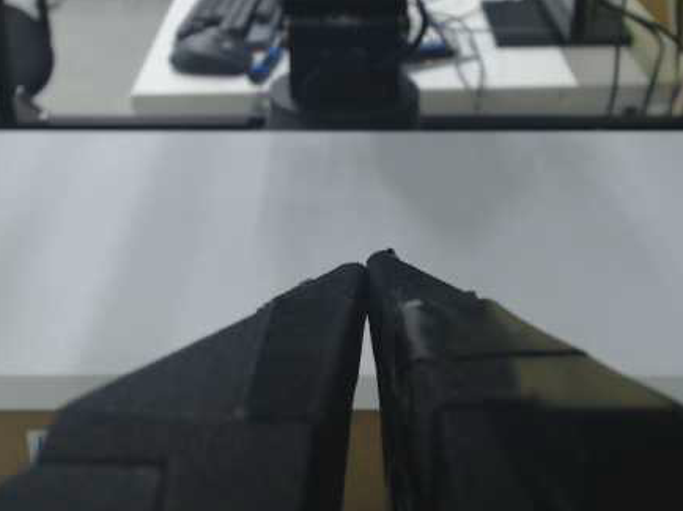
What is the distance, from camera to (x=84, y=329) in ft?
1.284

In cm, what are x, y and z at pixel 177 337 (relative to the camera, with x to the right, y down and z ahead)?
(-6.2, 3.1, 38.7)

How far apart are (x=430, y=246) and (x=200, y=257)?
0.099m

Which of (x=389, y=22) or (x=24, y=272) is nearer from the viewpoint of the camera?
(x=24, y=272)

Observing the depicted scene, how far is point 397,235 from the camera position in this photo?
0.451 m

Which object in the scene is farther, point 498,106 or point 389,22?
point 498,106

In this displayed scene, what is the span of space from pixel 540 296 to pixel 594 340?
0.034m

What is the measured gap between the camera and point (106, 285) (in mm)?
417

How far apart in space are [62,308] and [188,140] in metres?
0.161

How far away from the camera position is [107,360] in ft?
1.232

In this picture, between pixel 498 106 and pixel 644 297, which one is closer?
pixel 644 297

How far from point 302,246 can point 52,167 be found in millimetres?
148

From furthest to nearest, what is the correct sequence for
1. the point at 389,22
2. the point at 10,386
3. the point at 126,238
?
the point at 389,22, the point at 126,238, the point at 10,386

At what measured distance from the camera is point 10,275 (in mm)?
423

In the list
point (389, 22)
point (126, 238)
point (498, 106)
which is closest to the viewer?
point (126, 238)

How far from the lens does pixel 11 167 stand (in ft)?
1.665

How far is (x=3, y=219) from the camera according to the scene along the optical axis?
463 millimetres

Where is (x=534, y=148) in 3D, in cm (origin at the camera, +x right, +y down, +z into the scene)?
(10.0, -5.5, 53.1)

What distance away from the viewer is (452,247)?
0.441 metres

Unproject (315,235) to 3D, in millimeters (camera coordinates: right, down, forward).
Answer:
(-11, -9, 451)

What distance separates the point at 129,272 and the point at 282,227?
0.237 feet

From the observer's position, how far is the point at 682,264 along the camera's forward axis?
43.0 cm

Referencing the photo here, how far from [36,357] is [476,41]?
0.992m
